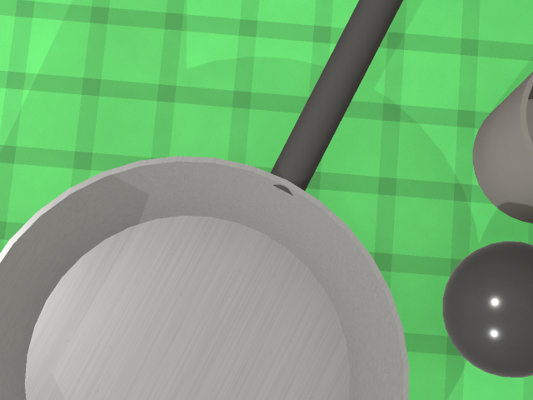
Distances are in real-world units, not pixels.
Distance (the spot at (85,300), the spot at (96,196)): 65 millimeters
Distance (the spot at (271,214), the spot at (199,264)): 52 millimeters
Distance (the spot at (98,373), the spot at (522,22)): 334 millimeters
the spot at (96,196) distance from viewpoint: 525 millimeters
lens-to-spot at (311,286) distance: 551 millimeters
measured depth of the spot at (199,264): 552 millimeters
